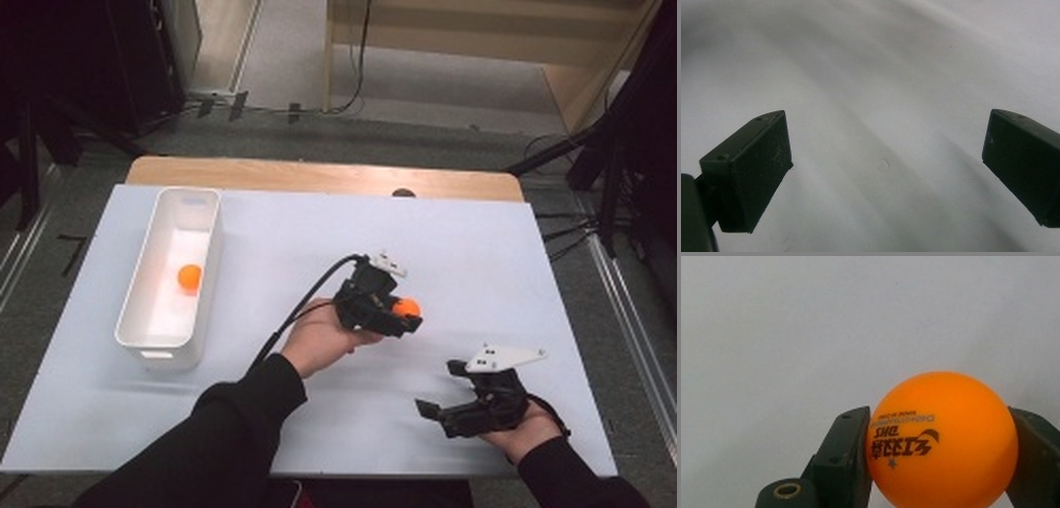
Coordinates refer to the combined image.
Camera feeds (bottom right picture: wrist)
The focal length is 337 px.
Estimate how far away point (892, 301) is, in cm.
21.6
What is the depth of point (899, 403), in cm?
8.4
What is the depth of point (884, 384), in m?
0.186
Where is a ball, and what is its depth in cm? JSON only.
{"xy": [941, 446], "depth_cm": 7.7}
